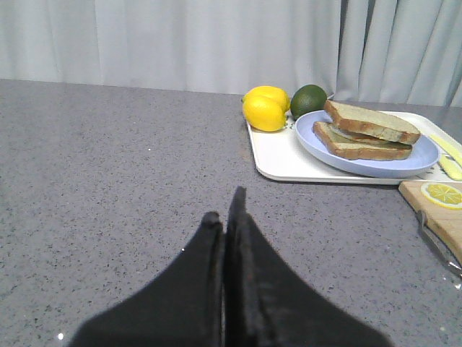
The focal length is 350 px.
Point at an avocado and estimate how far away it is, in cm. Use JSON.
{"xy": [307, 100], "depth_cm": 66.6}
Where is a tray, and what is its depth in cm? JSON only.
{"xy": [278, 156], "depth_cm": 57.3}
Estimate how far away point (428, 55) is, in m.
0.787
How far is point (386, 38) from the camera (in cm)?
76.4
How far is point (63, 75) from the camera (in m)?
0.772
